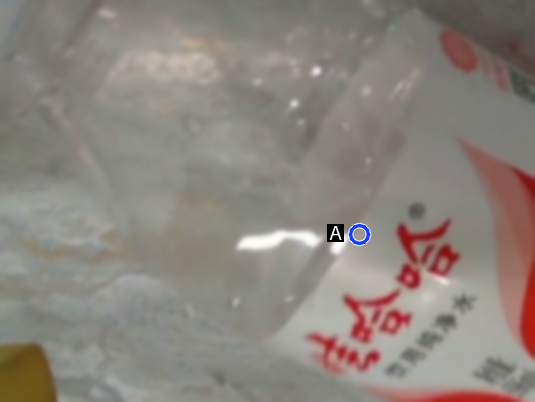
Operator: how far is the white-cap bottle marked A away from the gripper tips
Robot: 24 mm.
